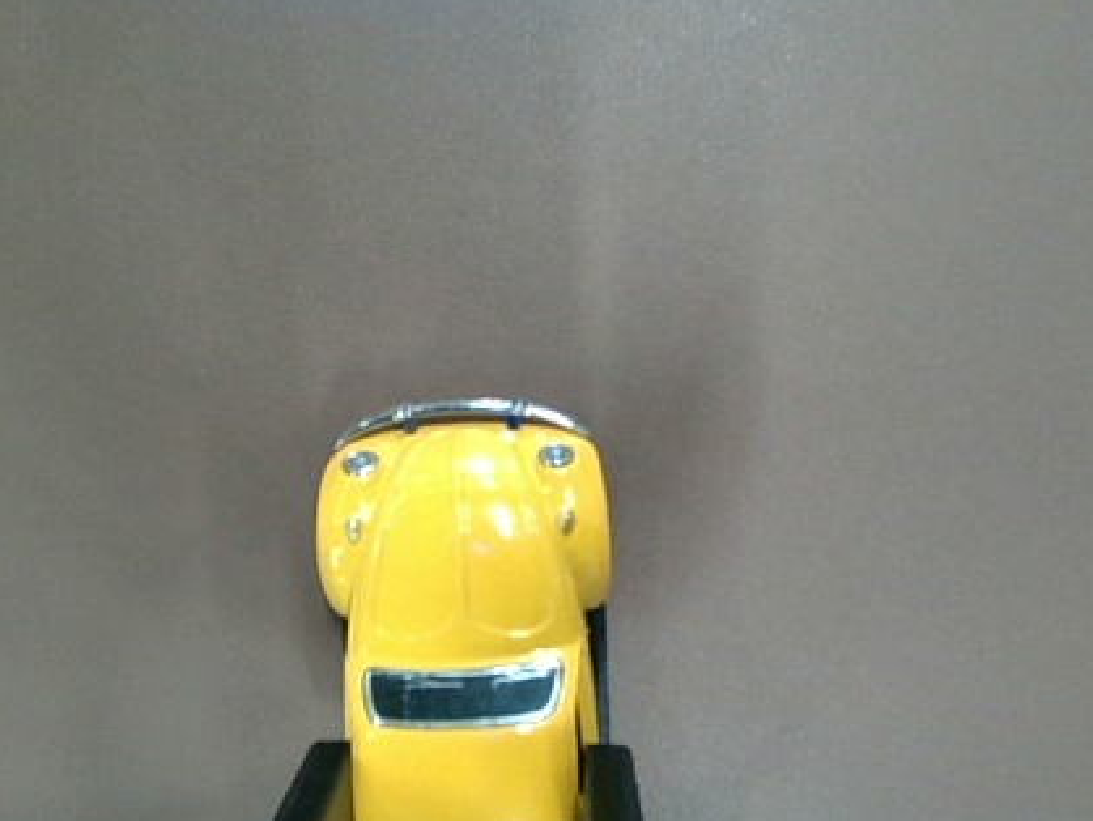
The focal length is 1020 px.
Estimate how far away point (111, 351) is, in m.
0.171
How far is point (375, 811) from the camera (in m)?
0.148
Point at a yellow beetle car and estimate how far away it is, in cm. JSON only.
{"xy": [464, 524], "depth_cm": 15.1}
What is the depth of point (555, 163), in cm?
16.8
